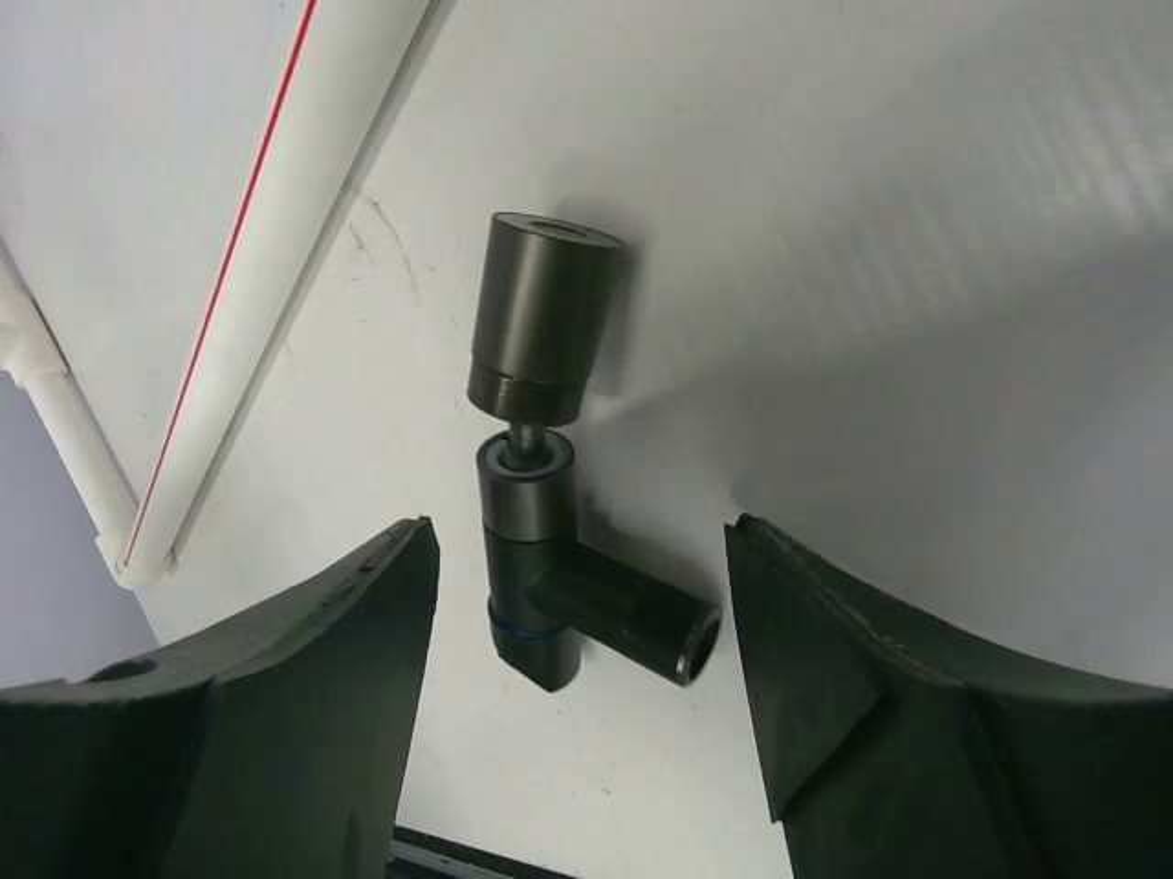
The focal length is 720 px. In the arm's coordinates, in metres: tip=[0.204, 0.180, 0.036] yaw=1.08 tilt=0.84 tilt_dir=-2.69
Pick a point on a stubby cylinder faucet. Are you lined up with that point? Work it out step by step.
Stubby cylinder faucet: pixel (552, 270)
Going straight down, the gripper lands at: (659, 488)
Offset right in the picture ≈ -0.009 m
Offset up in the picture ≈ 0.052 m
Picture right, in the arm's axes = (cos(yaw), sin(yaw)) = (cos(1.08), sin(1.08)) = (0.471, 0.882)
Picture up, in the arm's axes = (-sin(yaw), cos(yaw)) = (-0.882, 0.471)
Move = offset right × picture right + offset up × picture up = -0.009 × (0.471, 0.882) + 0.052 × (-0.882, 0.471) = (-0.050, 0.017) m
New position = tip + move = (0.204, 0.180) + (-0.050, 0.017) = (0.154, 0.197) m
Distance to move = √((-0.050)² + 0.017²) = 0.053 m
Lined up (within 0.02 m)? 0.053 ≥ 0.02, so no
